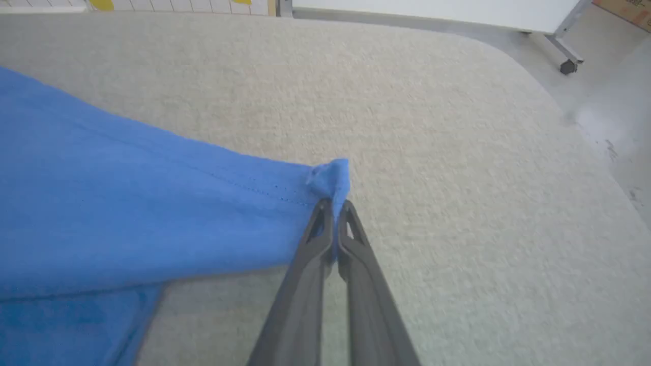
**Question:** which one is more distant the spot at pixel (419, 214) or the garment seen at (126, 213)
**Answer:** The spot at pixel (419, 214).

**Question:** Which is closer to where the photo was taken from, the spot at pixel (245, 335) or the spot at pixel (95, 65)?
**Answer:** The spot at pixel (245, 335).

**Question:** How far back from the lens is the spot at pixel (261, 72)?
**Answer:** Approximately 0.194m.

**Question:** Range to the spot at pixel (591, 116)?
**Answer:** Approximately 0.801m.

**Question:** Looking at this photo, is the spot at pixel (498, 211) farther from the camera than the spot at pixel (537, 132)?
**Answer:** No.

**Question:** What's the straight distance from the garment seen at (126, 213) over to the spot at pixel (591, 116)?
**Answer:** Approximately 1.211m.

